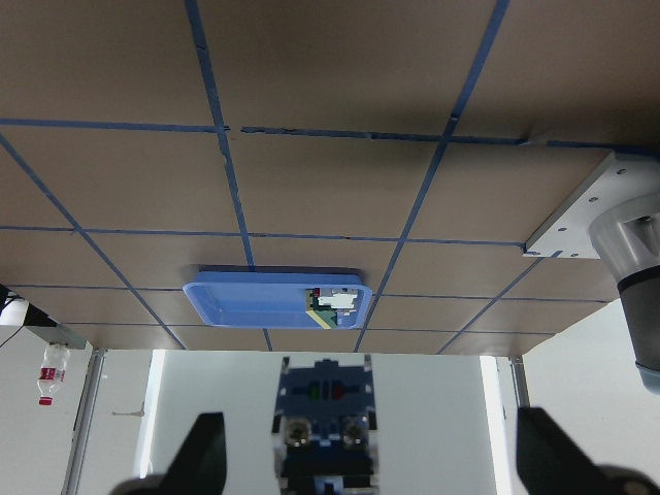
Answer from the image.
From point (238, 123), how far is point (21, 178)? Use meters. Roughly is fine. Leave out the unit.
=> 0.30
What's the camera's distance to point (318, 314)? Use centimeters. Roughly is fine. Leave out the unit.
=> 92
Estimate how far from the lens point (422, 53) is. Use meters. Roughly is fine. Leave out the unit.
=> 0.41
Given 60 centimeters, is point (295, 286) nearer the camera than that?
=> No
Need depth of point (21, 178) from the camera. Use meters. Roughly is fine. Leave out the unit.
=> 0.58
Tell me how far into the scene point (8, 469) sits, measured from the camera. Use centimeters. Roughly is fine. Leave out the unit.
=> 221
